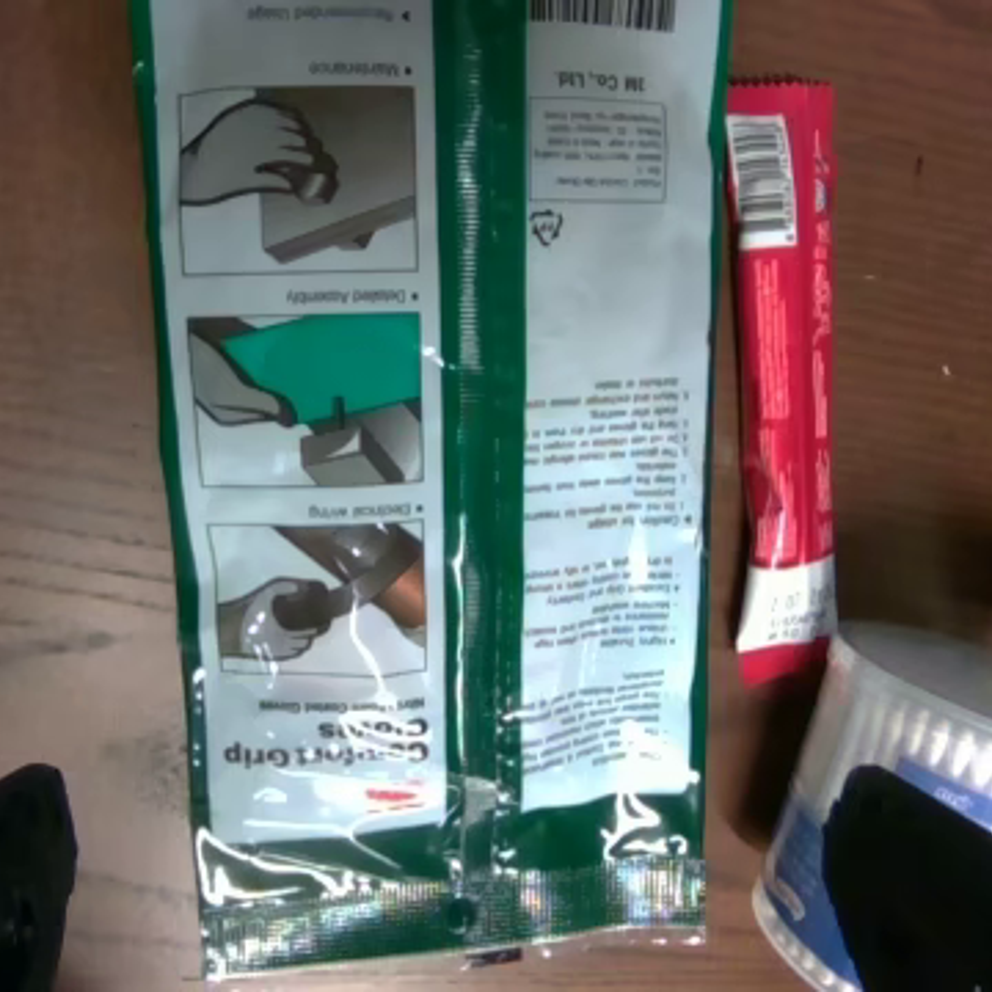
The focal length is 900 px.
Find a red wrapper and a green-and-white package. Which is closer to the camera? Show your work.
Red wrapper: at (781, 111), depth: about 22.0 cm
Green-and-white package: at (436, 161), depth: about 19.4 cm
Compare the depths: 19.4 < 22.0
Closer: green-and-white package
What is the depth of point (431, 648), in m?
0.219
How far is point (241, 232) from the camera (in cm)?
19.2
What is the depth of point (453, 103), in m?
0.192
